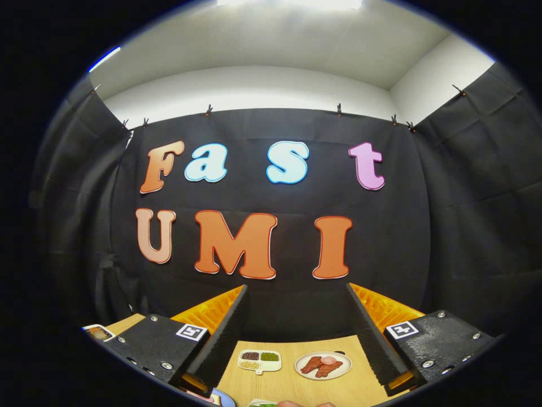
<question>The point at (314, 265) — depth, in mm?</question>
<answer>695 millimetres.</answer>
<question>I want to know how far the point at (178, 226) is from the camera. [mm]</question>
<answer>792 millimetres.</answer>
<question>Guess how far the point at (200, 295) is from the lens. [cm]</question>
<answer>70.3 centimetres.</answer>
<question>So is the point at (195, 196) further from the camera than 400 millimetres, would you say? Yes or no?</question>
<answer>Yes.</answer>
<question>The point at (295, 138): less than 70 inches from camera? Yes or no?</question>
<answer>Yes.</answer>
